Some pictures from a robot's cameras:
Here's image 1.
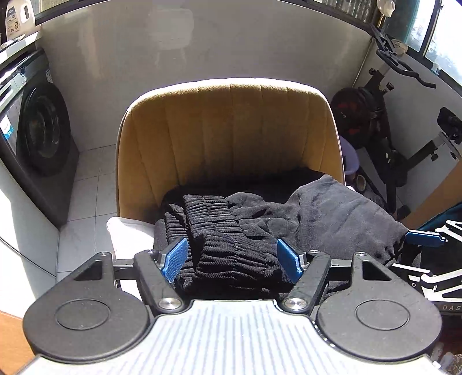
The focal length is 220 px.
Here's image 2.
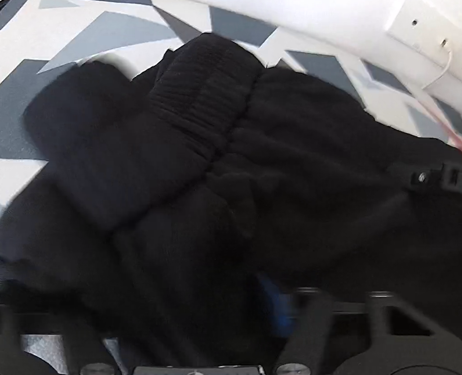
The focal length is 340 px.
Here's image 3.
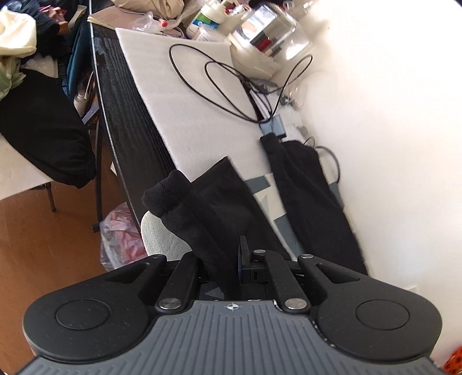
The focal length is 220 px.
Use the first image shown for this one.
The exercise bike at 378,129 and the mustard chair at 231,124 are 128.3cm apart.
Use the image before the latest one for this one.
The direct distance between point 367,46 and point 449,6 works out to 19.4cm.
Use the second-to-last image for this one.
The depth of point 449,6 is 44.5cm.
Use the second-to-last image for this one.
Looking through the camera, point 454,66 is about 53.6cm away.
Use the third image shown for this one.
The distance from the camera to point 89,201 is 80.0cm.
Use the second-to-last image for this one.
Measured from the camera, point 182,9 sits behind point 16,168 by 23.1cm.
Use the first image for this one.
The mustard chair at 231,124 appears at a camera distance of 33.6cm.
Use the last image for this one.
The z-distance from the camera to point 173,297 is 6.2cm.
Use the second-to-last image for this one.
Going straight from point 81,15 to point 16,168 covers 25.1cm.
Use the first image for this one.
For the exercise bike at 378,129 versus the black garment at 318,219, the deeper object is the exercise bike.
